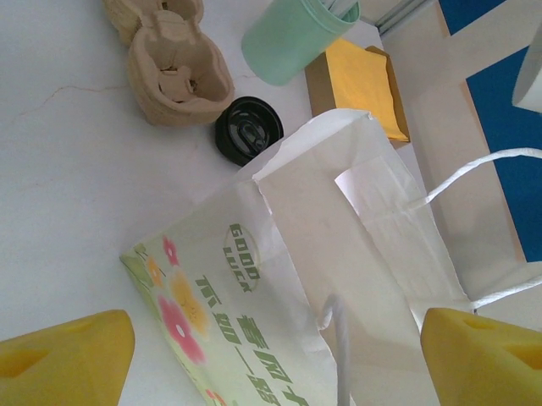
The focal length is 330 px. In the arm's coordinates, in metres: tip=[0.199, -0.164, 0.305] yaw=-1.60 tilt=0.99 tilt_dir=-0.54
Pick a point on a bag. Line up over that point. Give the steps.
Bag: pixel (323, 224)
Spot straight below the gripper: (93, 330)
Error right in the picture ≈ 0.132 m
Error up in the picture ≈ 0.082 m
Picture right, in the arm's axes = (cos(yaw), sin(yaw)) = (cos(-1.60), sin(-1.60)) = (-0.029, -1.000)
Picture up, in the arm's axes = (-sin(yaw), cos(yaw)) = (1.000, -0.029)
Move = error right × picture right + error up × picture up = 0.132 × (-0.029, -1.000) + 0.082 × (1.000, -0.029) = (0.078, -0.134) m
New position = tip + move = (0.199, -0.164) + (0.078, -0.134) = (0.277, -0.298) m
Length of the move = √(0.078² + (-0.134)²) = 0.155 m
Lined up already (within 0.02 m)? 0.155 ≥ 0.02, so no
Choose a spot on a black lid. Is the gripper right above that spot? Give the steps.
Black lid: pixel (249, 126)
Spot straight below the gripper: (93, 330)
Error right in the picture ≈ 0.143 m
Error up in the picture ≈ 0.260 m
Picture right, in the arm's axes = (cos(yaw), sin(yaw)) = (cos(-1.60), sin(-1.60)) = (-0.029, -1.000)
Picture up, in the arm's axes = (-sin(yaw), cos(yaw)) = (1.000, -0.029)
Move = error right × picture right + error up × picture up = 0.143 × (-0.029, -1.000) + 0.260 × (1.000, -0.029) = (0.256, -0.151) m
New position = tip + move = (0.199, -0.164) + (0.256, -0.151) = (0.455, -0.315) m
Length of the move = √(0.256² + (-0.151)²) = 0.297 m
Lined up (within 0.02 m)? 0.297 ≥ 0.02, so no
